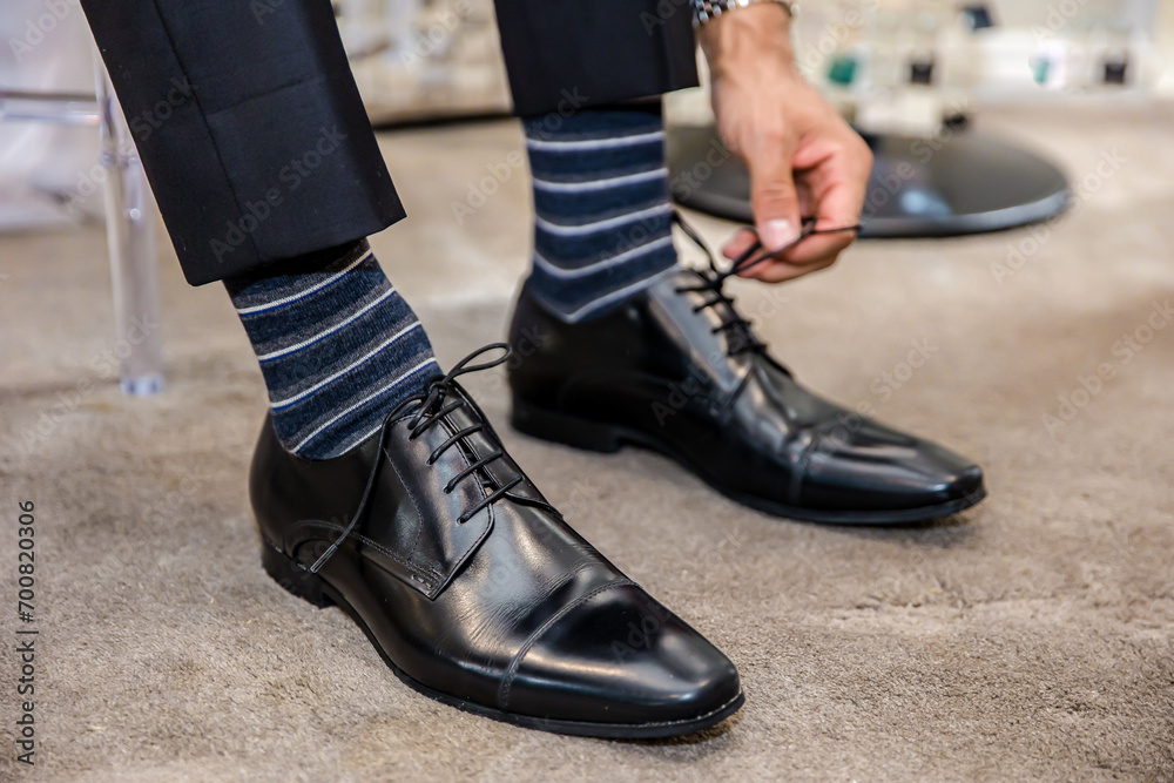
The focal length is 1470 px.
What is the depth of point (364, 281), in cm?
76.3
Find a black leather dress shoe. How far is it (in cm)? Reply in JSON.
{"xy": [480, 580], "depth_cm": 72.0}
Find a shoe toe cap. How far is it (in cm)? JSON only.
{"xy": [622, 667], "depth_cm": 68.1}
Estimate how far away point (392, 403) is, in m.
0.76
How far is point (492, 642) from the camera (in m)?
0.70
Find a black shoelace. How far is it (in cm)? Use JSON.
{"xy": [420, 425], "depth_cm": 74.3}
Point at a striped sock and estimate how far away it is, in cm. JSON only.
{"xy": [598, 208], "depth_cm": 94.7}
